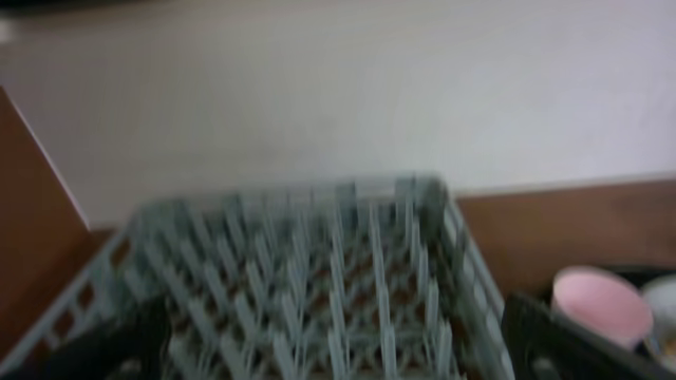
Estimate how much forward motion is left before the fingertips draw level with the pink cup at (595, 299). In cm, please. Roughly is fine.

Still 18 centimeters.

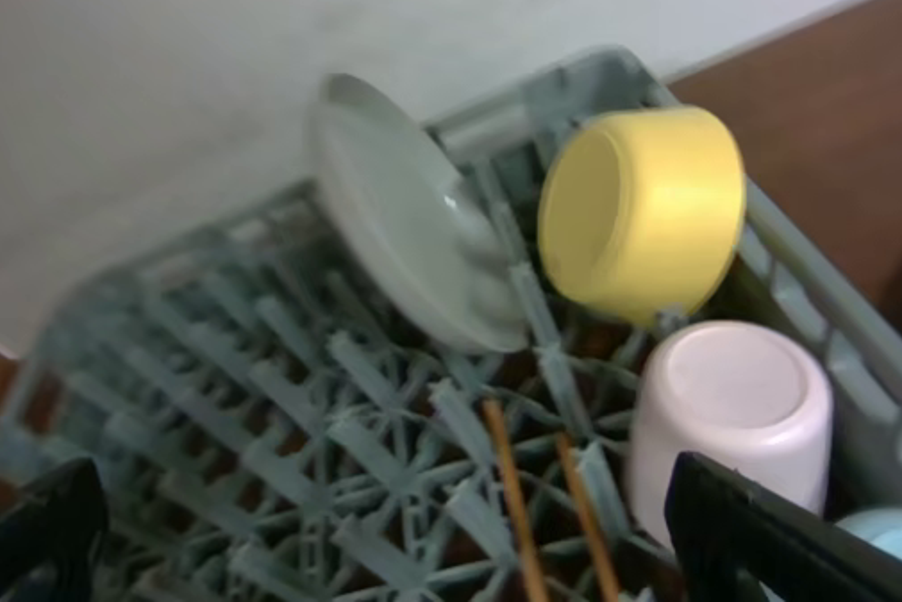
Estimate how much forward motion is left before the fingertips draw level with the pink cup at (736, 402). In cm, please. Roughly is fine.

Still 9 centimeters.

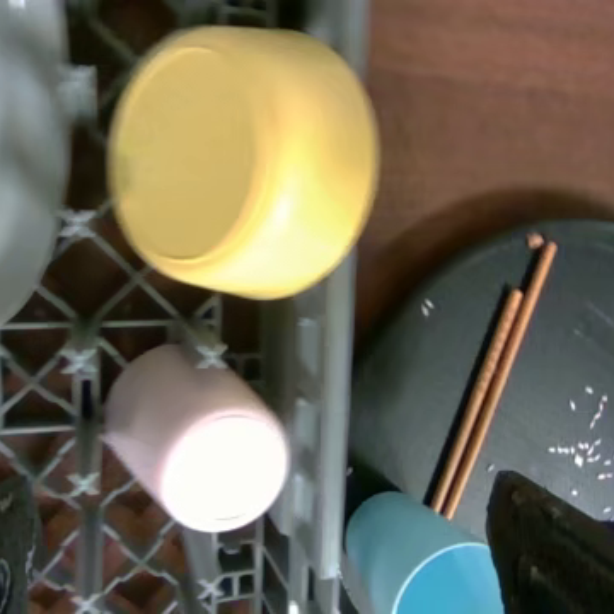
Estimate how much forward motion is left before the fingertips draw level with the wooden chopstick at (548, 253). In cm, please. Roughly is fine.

Still 28 centimeters.

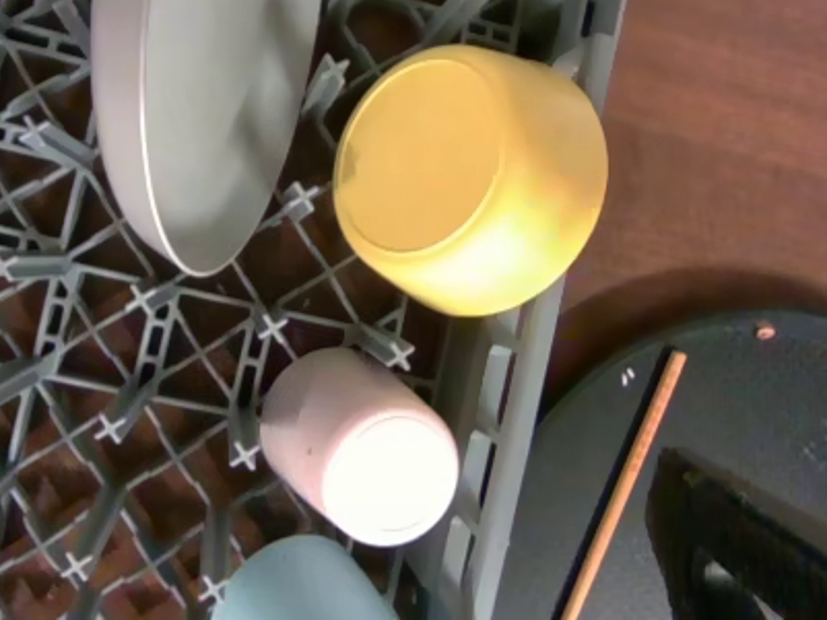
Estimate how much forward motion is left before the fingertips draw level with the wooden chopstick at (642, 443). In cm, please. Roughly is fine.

Still 22 centimeters.

